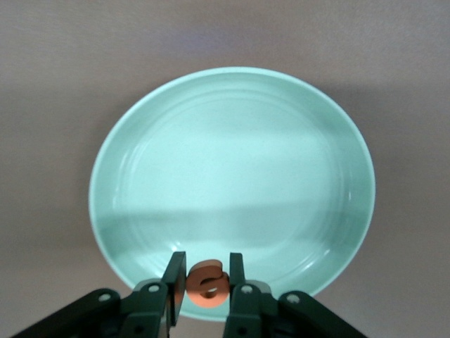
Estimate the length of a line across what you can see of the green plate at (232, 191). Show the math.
True size ~ 19.0 cm
Edge pixels: (92, 171), (375, 190)
Size in pixels = sqrt((375 - 92)**2 + (190 - 171)**2) = 284 px
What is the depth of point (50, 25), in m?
0.165
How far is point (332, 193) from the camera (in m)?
0.206
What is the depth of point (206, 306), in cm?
15.4
